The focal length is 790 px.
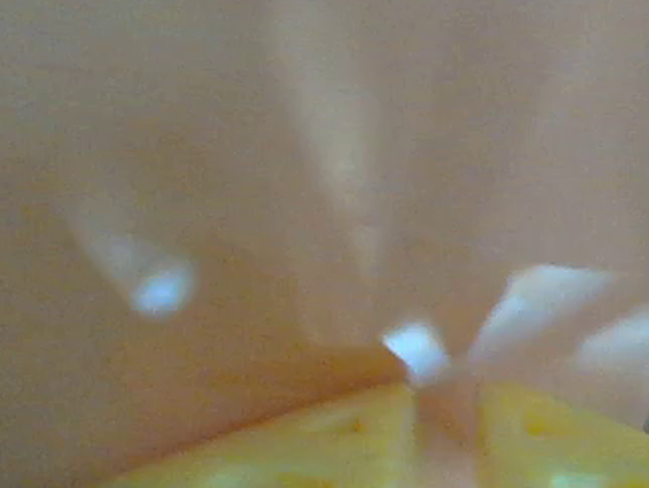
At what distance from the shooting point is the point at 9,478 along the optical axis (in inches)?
2.98

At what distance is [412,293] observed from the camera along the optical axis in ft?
0.284

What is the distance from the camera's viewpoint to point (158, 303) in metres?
0.075

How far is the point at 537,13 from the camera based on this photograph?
79mm

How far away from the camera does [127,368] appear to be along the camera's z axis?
0.076m

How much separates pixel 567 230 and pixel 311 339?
34mm

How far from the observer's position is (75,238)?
0.228 feet

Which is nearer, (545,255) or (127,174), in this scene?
(127,174)

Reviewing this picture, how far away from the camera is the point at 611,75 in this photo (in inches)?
3.40

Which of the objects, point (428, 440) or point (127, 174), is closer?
point (127, 174)

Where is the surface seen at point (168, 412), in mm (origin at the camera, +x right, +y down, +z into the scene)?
(-15, 16, 80)

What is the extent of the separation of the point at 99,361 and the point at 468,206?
0.040m

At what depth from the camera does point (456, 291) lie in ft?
0.292

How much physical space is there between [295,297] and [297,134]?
17 millimetres

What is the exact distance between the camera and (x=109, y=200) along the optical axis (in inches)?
2.72

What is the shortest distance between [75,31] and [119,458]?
0.132ft

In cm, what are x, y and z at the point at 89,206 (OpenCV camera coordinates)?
(-1.9, -0.3, 6.9)

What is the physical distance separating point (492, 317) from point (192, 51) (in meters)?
0.047

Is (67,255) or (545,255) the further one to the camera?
(545,255)

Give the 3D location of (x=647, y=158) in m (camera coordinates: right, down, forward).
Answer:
(0.040, -0.011, 0.094)

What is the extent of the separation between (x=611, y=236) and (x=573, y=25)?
2.9 centimetres
